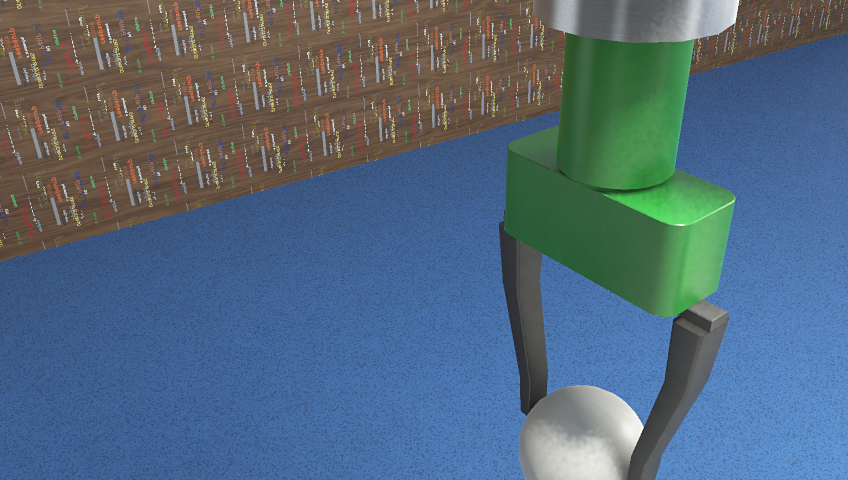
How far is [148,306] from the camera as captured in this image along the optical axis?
2.48 metres

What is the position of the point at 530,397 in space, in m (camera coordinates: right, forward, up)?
(0.057, 0.441, -0.084)

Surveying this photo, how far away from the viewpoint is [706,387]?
2112 mm

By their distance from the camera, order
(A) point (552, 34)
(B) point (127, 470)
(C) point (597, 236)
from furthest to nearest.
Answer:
(A) point (552, 34)
(B) point (127, 470)
(C) point (597, 236)

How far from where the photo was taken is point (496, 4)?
3.32 metres

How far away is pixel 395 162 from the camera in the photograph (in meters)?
3.31

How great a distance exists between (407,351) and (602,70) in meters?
2.00

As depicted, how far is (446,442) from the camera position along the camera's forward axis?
196.6 centimetres

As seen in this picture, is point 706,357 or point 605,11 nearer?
point 605,11

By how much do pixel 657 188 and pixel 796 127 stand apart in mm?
3551

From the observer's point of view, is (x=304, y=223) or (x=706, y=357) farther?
(x=304, y=223)

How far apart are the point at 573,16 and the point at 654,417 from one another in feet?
0.60

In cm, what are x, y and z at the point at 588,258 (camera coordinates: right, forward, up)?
(6.9, 34.7, -0.8)

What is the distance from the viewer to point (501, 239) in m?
0.41

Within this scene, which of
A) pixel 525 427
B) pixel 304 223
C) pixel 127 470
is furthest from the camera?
pixel 304 223

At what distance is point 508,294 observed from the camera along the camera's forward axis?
0.42 metres

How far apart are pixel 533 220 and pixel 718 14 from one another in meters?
0.12

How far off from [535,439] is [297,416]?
5.634 feet

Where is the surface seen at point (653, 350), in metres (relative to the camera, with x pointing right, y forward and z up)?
(0.624, 2.246, -0.301)

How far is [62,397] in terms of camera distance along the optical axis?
2.14 meters

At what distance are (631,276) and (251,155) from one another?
2.82m

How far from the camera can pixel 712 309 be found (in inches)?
13.08

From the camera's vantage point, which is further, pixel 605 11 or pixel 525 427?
pixel 525 427
